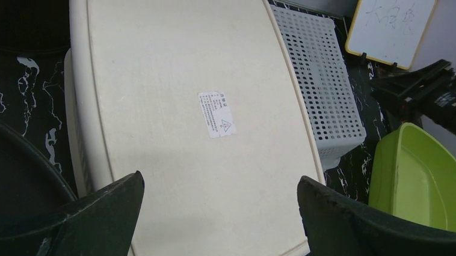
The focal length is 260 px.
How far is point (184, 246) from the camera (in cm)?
21.2
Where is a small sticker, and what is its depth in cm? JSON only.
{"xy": [216, 113], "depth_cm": 25.9}
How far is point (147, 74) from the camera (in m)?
0.236
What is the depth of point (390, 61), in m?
0.761
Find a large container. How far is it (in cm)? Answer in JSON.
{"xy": [417, 183], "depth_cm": 69.6}
